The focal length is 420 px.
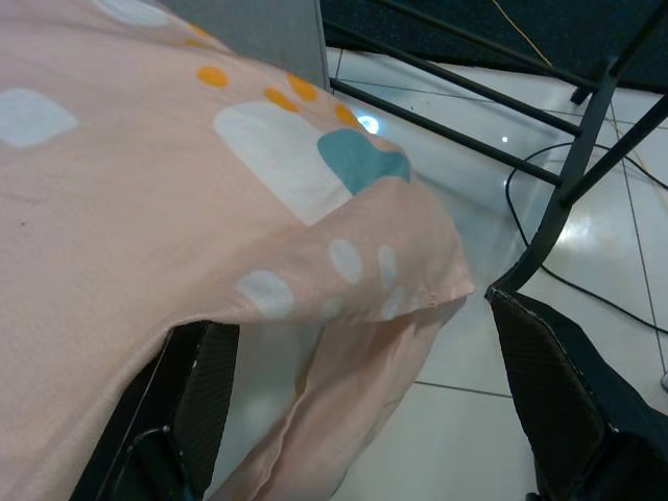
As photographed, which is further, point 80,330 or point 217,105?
point 217,105

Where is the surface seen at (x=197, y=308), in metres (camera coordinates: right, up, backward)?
(-0.027, -0.012, -0.082)

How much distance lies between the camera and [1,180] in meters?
0.104

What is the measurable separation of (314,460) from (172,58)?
6.19 inches

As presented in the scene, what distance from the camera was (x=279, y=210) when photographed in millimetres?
131

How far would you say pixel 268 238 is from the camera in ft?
0.395

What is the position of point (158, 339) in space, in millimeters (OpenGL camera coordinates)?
(-32, -17, -77)

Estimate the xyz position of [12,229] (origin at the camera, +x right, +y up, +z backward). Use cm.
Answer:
(-7.5, 0.4, -9.8)

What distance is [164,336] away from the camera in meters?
0.078

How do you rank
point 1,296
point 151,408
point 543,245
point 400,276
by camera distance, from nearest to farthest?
point 151,408 < point 1,296 < point 400,276 < point 543,245

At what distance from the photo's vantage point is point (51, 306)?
0.296 feet

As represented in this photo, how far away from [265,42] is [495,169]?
1.947 ft

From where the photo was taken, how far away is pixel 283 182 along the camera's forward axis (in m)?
0.139

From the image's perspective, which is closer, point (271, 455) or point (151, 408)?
point (151, 408)

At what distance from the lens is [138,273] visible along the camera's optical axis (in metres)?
0.099

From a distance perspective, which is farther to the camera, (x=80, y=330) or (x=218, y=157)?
(x=218, y=157)

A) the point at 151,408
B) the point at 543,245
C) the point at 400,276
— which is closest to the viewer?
the point at 151,408

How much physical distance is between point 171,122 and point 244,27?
1.236 feet

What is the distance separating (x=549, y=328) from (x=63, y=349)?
3.91 inches

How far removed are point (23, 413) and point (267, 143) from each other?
10.2cm

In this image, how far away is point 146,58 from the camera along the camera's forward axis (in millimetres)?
149

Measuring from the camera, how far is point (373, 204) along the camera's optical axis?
13.9cm

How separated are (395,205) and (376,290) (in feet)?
0.130
